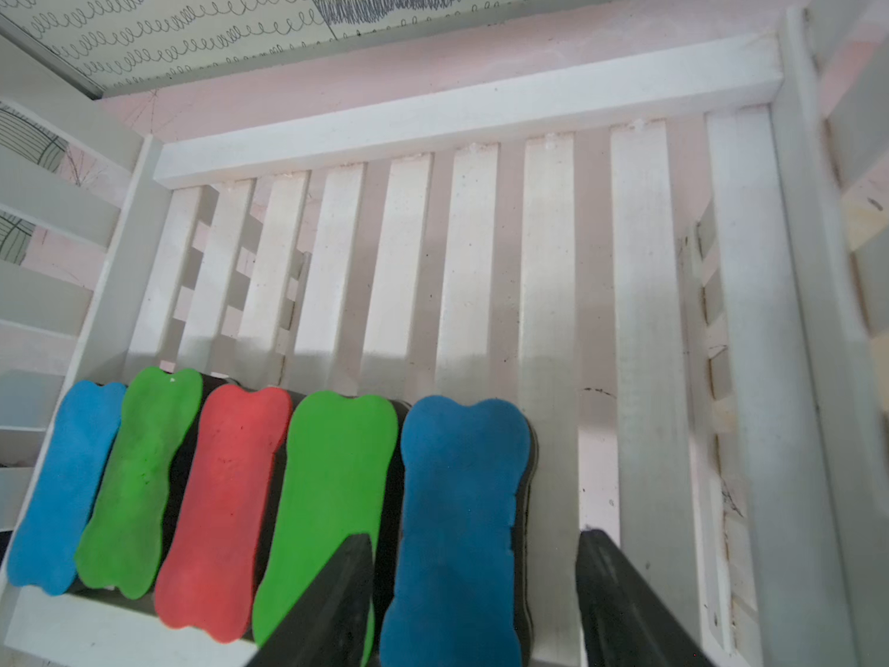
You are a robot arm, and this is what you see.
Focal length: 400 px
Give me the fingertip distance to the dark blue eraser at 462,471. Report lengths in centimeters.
Estimated at 2.0 centimeters.
